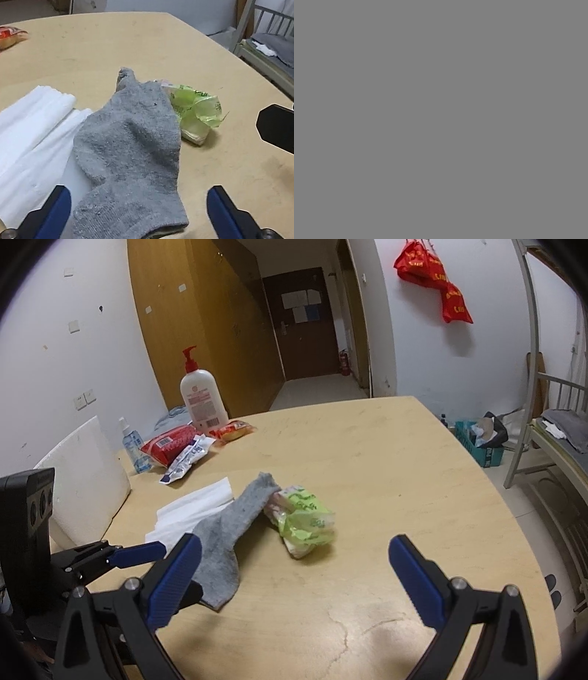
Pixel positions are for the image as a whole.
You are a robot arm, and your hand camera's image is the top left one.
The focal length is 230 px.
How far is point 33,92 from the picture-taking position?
0.209m

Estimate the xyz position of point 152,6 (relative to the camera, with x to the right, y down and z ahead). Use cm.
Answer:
(4.6, -87.4, 160.8)

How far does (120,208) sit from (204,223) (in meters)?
0.065

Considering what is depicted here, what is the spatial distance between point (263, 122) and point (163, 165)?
0.079 m

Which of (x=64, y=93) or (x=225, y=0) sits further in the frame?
(x=225, y=0)

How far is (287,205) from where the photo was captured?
17.2 cm

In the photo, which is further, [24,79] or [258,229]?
[24,79]

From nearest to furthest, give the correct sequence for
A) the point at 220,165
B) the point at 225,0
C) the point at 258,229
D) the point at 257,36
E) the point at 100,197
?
the point at 258,229
the point at 100,197
the point at 220,165
the point at 257,36
the point at 225,0

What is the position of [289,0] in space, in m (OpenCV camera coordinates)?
(1.404, -1.180, 1.675)

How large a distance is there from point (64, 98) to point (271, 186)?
8.42 inches

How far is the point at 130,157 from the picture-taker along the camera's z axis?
156 millimetres

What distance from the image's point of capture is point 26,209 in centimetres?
12.1

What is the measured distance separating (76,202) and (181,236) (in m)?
0.074

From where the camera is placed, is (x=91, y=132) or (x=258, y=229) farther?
(x=91, y=132)

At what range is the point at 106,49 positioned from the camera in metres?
0.315

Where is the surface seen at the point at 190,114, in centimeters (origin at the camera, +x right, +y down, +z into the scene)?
(3.8, -0.5, 19.8)

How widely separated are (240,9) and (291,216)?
93.71 inches

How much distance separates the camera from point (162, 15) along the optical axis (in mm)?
499

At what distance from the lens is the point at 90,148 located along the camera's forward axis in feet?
0.514

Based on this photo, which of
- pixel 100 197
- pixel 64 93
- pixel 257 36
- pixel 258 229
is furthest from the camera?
pixel 257 36

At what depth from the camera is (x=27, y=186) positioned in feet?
0.421

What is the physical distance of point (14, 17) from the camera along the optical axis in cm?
231.1

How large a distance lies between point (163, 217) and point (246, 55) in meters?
1.469
